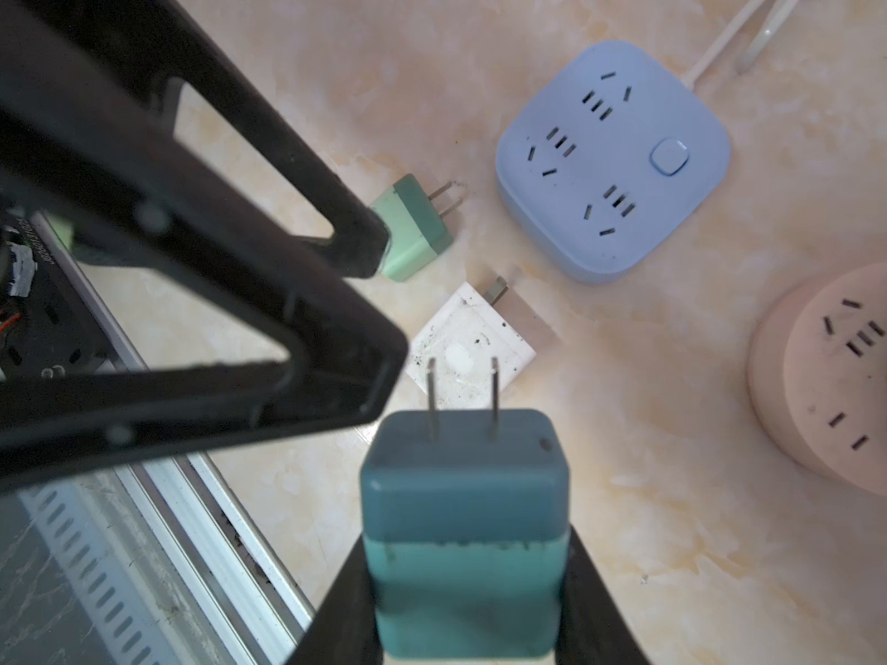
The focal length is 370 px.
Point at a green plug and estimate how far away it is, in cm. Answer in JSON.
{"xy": [413, 229], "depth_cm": 20.8}
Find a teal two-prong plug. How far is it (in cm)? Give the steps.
Location: (463, 509)
Edges: (362, 528), (570, 522)
Size in the image = √((570 - 362)² + (528 - 522)²) = 208 px
Actual size ≈ 3.9 cm
Depth = focal length · actual size / size in the image = 370 · 3.9 / 208 = 6.9 cm
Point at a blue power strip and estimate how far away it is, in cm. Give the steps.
Location: (610, 156)
Edges: (538, 92), (675, 229)
Size in the image = √((675 - 538)² + (229 - 92)²) = 194 px
Actual size ≈ 9.7 cm
Depth = focal length · actual size / size in the image = 370 · 9.7 / 194 = 18.5 cm
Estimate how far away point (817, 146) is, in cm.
20.4
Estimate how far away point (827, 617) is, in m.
0.190
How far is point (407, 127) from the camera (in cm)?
24.1
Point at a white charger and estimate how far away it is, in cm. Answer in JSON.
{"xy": [471, 353], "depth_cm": 19.4}
